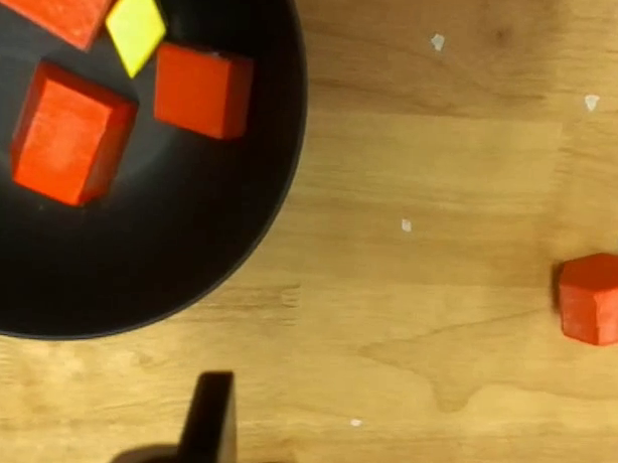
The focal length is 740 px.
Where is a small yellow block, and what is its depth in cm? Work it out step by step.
Location: (133, 20)
Edges: (110, 36), (161, 13)
Size in pixels = √((161 - 110)² + (36 - 13)²) = 56 px
True size ≈ 1.9 cm
Distance = focal length × true size / size in pixels = 740 × 1.9 / 56 = 25.1 cm
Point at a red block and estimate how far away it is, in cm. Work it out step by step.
Location: (205, 79)
Edges: (156, 84), (248, 100)
Size in pixels = √((248 - 156)² + (100 - 84)²) = 93 px
True size ≈ 3.5 cm
Distance = focal length × true size / size in pixels = 740 × 3.5 / 93 = 27.8 cm
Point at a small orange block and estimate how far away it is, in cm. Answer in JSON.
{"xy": [603, 277], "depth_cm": 32.7}
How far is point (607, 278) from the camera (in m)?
0.326
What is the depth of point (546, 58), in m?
0.303
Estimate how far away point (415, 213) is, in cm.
32.9
